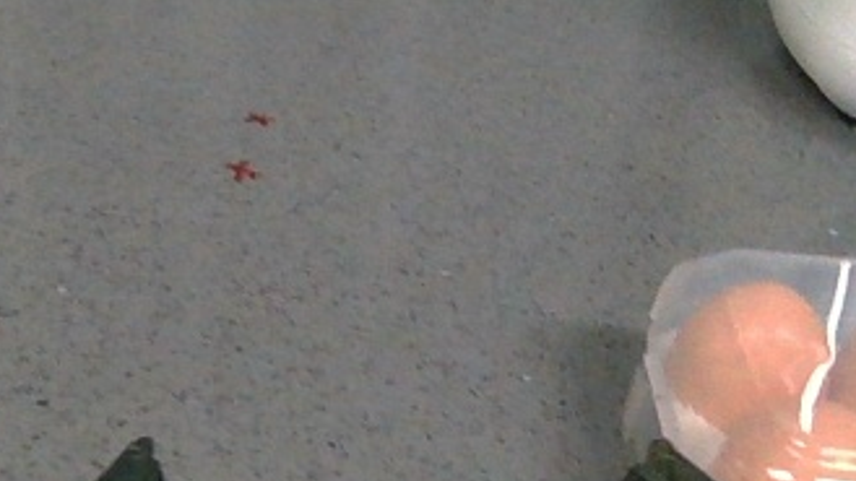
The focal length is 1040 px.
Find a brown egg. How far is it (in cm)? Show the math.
Position in the image: (745, 354)
Opposite edges: (693, 407), (802, 299)
Apparent span = √((802 - 693)² + (407 - 299)²) = 153 px
Real span ≈ 4.2 cm
Distance = focal length × real span / apparent span = 1040 × 4.2 / 153 = 28.5 cm
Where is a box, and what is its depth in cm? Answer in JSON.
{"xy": [831, 380], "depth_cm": 27.0}
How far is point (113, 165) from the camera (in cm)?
42.0
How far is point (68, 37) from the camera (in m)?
0.52
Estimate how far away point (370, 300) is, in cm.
36.0
